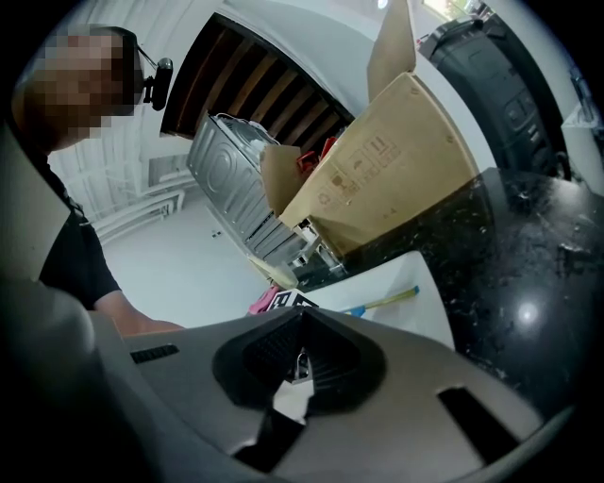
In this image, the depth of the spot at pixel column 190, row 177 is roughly 171.6 cm.
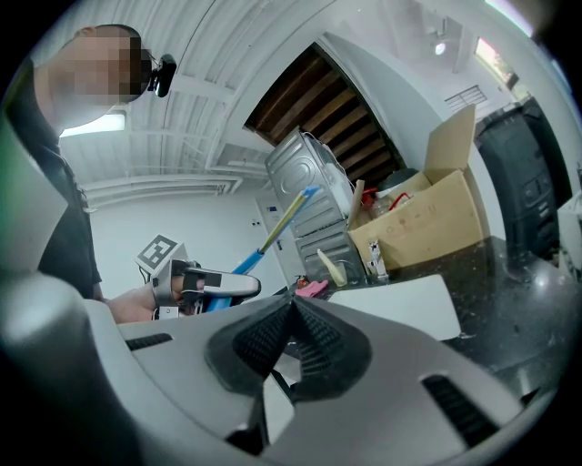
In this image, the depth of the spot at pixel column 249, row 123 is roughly 153.2 cm.
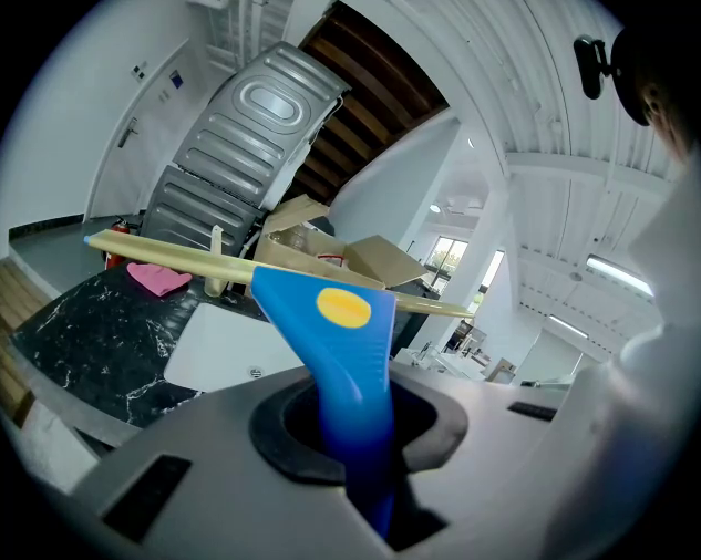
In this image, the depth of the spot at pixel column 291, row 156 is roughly 65.6 cm.
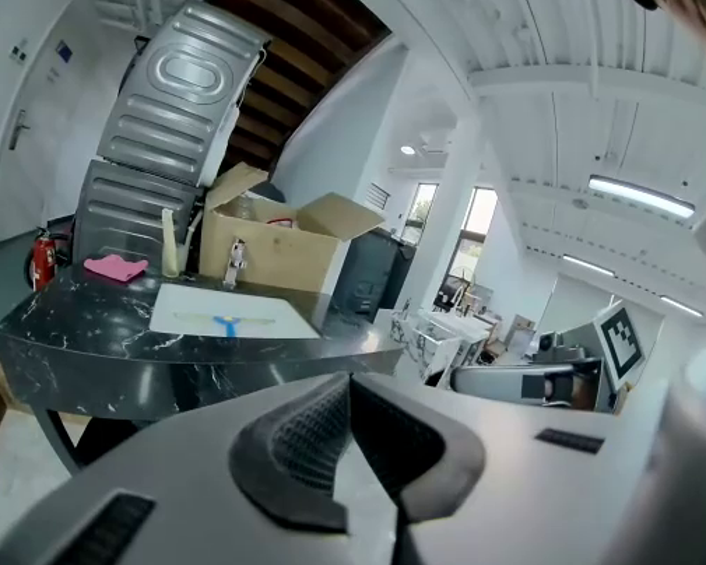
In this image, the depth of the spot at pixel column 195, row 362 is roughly 29.1 cm.
